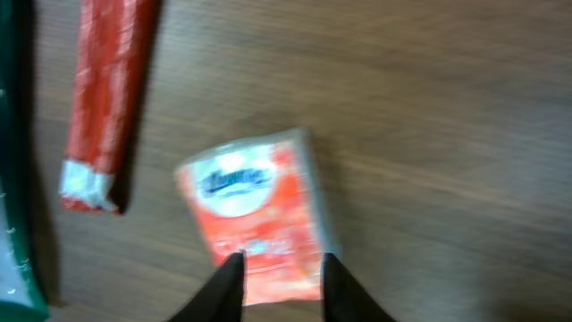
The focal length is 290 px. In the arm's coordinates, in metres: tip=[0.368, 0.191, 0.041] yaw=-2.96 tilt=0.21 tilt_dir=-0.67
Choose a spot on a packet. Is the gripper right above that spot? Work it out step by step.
Packet: at (255, 210)
Where the gripper would land: (292, 225)
Offset right in the picture ~ -0.016 m
Offset up in the picture ~ 0.006 m
Picture right, in the arm's axes = (cos(yaw), sin(yaw)) = (cos(-2.96), sin(-2.96)) = (-0.984, -0.181)
Picture up, in the arm's axes = (-sin(yaw), cos(yaw)) = (0.181, -0.984)
Move = offset right * picture right + offset up * picture up = -0.016 * (-0.984, -0.181) + 0.006 * (0.181, -0.984) = (0.017, -0.003) m
Goal = tip + move = (0.368, 0.191) + (0.017, -0.003) = (0.385, 0.188) m
Length of the move = sqrt(0.017**2 + (-0.003)**2) = 0.017 m
Lined up (within 0.02 m)? 0.017 < 0.02, so yes
